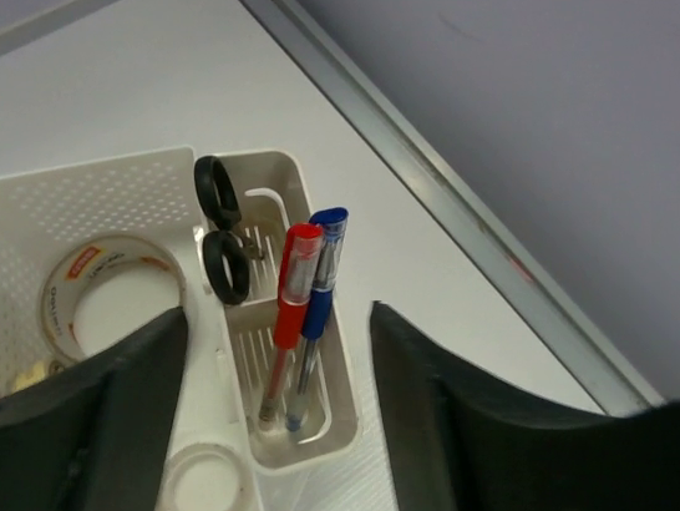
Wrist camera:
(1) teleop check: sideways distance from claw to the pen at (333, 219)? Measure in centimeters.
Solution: 1.8 centimeters right
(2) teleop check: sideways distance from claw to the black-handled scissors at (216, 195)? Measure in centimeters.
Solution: 2.6 centimeters left
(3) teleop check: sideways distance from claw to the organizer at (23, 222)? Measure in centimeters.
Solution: 14.1 centimeters left
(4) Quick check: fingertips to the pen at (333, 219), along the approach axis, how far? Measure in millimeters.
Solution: 34 millimeters
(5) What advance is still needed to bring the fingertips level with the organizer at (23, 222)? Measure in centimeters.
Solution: 10.2 centimeters
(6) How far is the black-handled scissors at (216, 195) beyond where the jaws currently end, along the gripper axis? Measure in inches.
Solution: 2.5 inches
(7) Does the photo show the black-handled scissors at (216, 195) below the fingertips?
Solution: no
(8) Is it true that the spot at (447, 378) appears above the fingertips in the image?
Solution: no
